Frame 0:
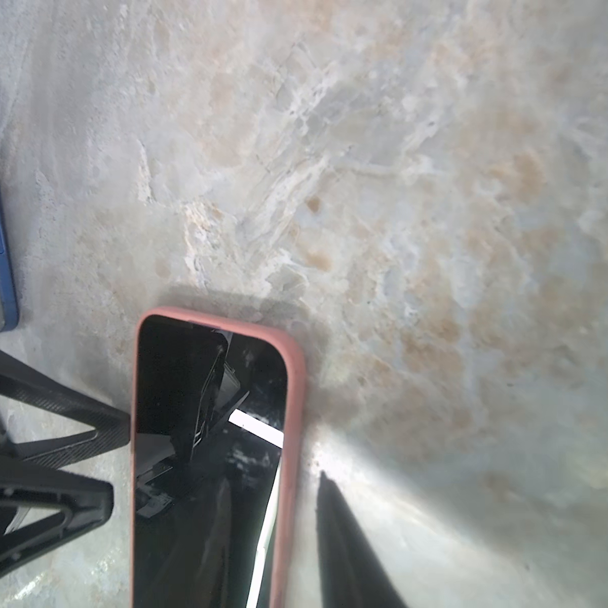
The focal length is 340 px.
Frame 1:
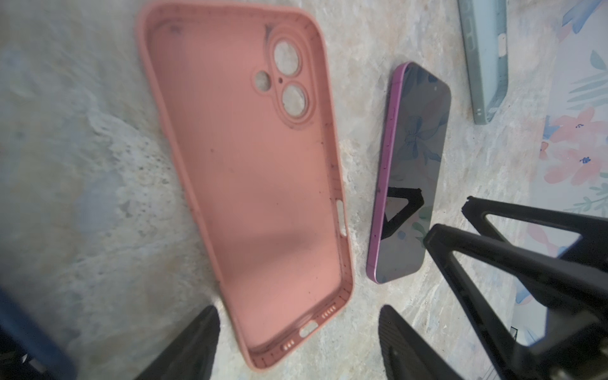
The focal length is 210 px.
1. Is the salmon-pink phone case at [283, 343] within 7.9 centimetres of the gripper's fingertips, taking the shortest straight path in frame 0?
yep
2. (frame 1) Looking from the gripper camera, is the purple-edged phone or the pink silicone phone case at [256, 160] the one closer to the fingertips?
the pink silicone phone case
